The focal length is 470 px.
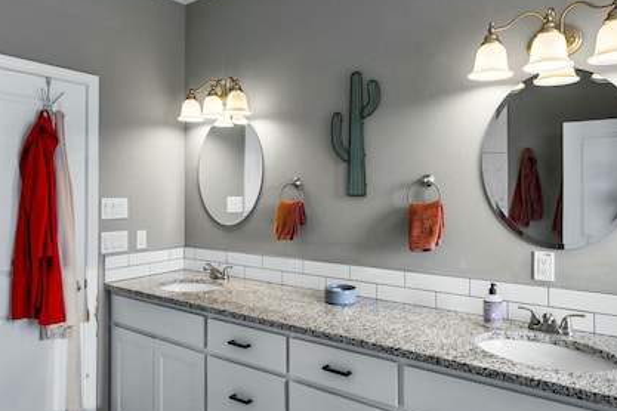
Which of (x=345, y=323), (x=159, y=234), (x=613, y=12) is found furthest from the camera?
(x=159, y=234)

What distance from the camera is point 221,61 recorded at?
2.98 metres

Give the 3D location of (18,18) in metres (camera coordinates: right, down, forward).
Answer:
(-1.47, -0.95, 2.31)

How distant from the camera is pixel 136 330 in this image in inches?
101

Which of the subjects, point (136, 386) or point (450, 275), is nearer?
point (450, 275)

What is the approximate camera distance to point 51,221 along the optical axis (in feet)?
7.82

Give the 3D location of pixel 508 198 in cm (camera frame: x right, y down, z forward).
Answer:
(83, -3, 197)

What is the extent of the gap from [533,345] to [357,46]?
157 centimetres

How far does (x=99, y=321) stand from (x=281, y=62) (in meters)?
1.82

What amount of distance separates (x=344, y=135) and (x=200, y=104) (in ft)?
3.76

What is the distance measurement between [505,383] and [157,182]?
2317 millimetres

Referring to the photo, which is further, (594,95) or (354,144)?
(354,144)

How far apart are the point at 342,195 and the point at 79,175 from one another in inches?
57.5

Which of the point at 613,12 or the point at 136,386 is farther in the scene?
the point at 136,386

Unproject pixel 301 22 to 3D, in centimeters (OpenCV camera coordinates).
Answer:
(-4, -103, 259)

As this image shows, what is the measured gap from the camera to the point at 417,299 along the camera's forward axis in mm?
2202

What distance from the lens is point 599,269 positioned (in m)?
1.79

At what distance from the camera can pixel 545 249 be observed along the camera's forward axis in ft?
6.23

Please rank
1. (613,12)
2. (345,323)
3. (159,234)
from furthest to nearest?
(159,234), (345,323), (613,12)

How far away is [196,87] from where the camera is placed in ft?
10.2

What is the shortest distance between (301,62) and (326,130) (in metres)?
0.43

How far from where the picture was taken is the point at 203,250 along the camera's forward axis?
10.1 feet

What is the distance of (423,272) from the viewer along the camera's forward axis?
219 centimetres
